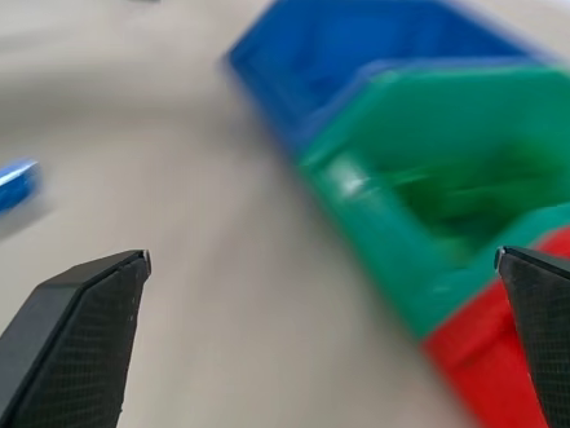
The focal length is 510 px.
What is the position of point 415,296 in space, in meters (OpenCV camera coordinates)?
(0.056, 0.035, 0.216)

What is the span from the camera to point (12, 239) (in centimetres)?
25.0

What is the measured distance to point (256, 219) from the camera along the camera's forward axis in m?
0.28

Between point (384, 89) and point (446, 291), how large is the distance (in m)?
0.11

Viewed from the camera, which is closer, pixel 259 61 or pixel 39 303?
pixel 39 303

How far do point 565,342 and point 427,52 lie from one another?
366 mm

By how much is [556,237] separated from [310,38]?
237 millimetres

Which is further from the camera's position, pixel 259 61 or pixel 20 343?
pixel 259 61

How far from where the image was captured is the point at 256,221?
0.27m

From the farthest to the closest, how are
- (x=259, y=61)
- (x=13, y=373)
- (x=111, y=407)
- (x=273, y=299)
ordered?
(x=259, y=61) > (x=273, y=299) > (x=111, y=407) > (x=13, y=373)

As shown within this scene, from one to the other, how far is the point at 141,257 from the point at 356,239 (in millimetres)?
157

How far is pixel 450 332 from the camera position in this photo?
0.20 metres

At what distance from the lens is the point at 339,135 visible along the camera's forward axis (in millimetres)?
266

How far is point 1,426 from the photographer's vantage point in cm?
5.4

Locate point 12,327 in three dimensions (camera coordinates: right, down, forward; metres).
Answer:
(-0.035, 0.015, 0.067)

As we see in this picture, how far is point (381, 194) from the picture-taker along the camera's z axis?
24.0 cm

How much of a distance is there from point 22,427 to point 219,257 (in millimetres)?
197

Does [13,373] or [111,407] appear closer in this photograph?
[13,373]

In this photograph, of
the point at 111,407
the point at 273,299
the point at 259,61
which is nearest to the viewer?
the point at 111,407

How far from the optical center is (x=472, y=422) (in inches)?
7.74

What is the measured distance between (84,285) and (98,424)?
21 mm

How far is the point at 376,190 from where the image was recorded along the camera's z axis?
0.796 feet

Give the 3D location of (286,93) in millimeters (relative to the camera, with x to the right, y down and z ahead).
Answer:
(1, -71, 306)
